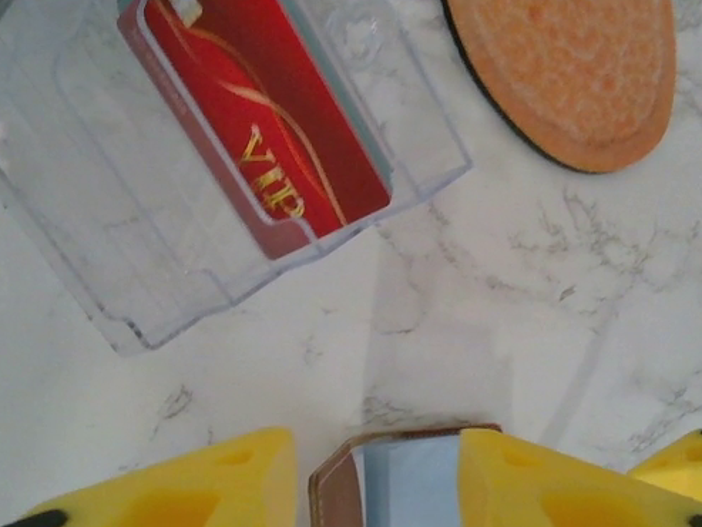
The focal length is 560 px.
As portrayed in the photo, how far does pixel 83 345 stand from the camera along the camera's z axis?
7.85 inches

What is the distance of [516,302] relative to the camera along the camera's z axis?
0.993ft

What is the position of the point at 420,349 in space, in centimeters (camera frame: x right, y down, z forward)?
(3.4, 4.2, 26.9)

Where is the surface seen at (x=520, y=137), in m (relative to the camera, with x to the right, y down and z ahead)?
(0.097, -0.072, 0.317)

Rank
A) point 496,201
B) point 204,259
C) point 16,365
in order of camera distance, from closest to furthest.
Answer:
point 16,365
point 204,259
point 496,201

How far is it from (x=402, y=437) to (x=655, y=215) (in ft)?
0.814

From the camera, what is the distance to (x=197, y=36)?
0.521 ft

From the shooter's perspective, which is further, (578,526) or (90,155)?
(90,155)

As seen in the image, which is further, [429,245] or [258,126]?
[429,245]

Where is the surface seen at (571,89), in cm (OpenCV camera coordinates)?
(13.4, -10.6, 33.5)

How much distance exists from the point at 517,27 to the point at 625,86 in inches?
3.86

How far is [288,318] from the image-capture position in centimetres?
23.8

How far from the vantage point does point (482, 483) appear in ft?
0.252

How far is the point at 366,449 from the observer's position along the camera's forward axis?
0.790 feet

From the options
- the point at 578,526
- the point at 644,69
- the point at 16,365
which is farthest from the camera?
the point at 644,69

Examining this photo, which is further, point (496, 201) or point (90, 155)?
point (496, 201)

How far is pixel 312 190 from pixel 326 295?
91 mm

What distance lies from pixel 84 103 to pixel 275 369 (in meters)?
0.125

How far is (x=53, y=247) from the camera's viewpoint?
0.199m

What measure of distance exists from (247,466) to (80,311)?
14.9 centimetres

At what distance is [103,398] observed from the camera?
20.1cm

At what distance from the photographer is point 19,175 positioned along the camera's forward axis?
0.196 meters

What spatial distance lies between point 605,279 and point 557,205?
0.196ft
